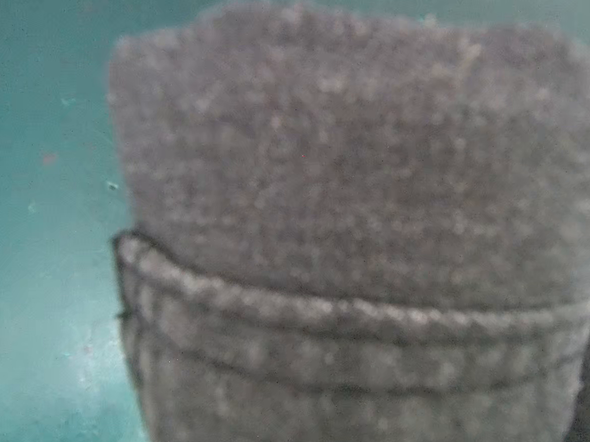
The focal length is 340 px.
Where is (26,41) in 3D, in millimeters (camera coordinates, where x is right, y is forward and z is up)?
(-64, 97, 40)

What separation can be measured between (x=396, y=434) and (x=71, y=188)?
10.1 centimetres

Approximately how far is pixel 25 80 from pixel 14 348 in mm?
73

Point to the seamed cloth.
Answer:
(365,262)

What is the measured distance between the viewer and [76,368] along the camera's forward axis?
11.6cm

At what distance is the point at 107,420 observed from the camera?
120mm

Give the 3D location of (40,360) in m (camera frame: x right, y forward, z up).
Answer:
(-0.076, 0.115, -0.041)

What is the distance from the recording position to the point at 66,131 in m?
0.10

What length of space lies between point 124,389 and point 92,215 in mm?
54

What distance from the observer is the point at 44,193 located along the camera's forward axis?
4.12 inches

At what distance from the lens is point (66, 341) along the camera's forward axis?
114 mm

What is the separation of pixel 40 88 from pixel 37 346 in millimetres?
70

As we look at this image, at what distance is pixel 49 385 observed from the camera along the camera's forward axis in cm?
11.7

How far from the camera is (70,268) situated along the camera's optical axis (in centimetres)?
10.9

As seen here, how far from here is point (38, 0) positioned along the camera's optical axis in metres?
0.10
